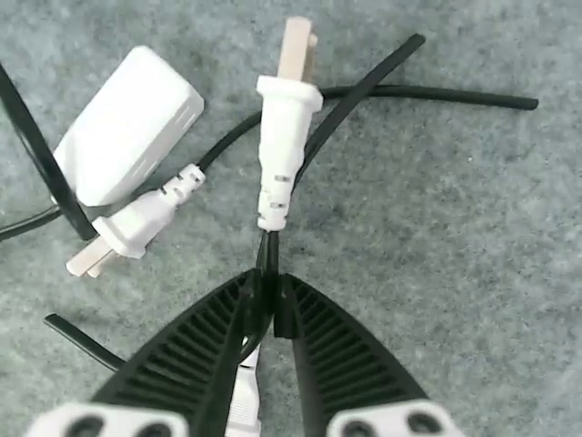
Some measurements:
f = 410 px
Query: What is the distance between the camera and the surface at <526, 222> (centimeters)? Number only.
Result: 15.5
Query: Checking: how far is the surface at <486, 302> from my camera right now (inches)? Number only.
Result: 6.2
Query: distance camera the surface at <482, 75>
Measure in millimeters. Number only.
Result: 150
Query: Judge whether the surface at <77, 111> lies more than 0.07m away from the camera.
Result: yes
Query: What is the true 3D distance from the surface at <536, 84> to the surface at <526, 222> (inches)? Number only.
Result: 2.0
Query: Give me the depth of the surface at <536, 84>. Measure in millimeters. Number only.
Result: 150
